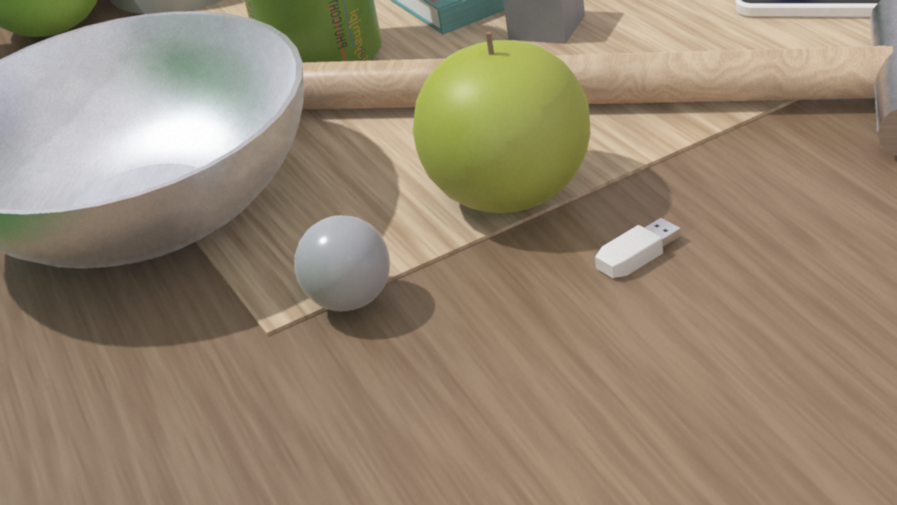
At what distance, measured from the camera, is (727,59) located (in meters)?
0.67

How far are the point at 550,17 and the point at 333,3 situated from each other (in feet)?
0.39

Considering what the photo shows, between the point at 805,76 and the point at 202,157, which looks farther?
the point at 202,157

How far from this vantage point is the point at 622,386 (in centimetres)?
53.0

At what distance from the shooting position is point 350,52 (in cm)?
75.1

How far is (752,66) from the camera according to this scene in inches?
26.18

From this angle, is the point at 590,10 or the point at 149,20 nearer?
the point at 149,20

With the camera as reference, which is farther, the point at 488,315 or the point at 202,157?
the point at 202,157

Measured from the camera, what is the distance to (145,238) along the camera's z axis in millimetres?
592

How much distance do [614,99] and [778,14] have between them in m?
0.12

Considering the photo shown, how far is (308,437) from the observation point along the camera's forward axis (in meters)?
0.53

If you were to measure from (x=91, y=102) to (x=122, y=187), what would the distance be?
2.30 inches

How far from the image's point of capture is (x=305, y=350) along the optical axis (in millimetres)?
577

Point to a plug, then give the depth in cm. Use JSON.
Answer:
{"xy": [635, 248], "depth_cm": 58.6}

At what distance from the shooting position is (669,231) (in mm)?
596

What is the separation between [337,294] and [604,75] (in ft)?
0.65

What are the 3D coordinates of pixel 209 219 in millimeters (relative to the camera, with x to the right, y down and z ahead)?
(-105, -14, 606)

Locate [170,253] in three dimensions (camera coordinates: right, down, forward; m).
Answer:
(-0.130, 0.000, 0.651)
